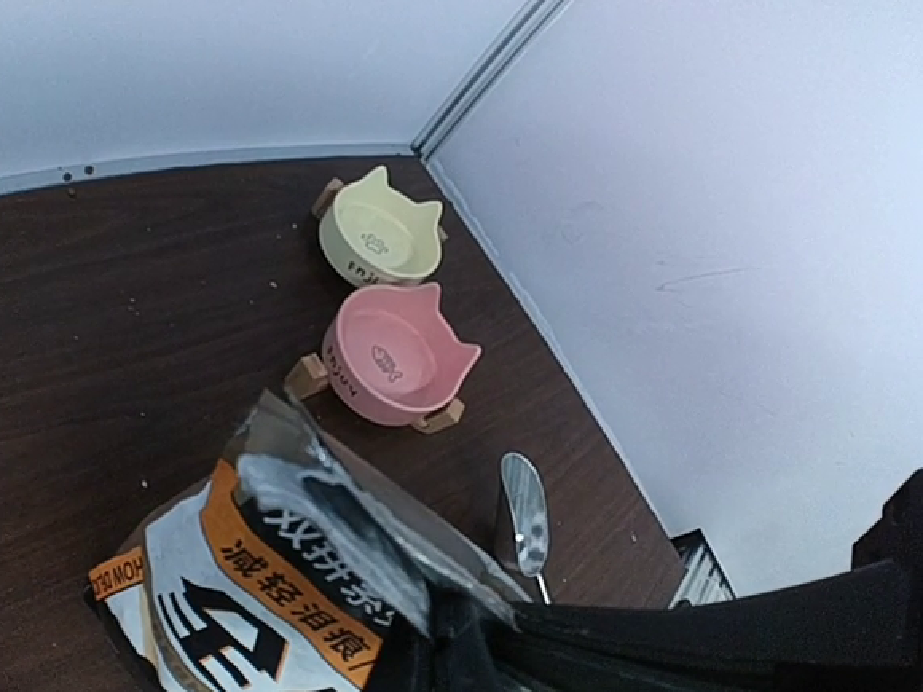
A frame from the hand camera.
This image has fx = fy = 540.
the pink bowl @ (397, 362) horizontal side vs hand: left
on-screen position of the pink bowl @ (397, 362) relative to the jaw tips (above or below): above
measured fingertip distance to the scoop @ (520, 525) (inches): 15
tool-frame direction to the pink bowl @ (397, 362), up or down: down
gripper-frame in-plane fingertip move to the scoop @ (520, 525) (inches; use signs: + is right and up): 3, -9
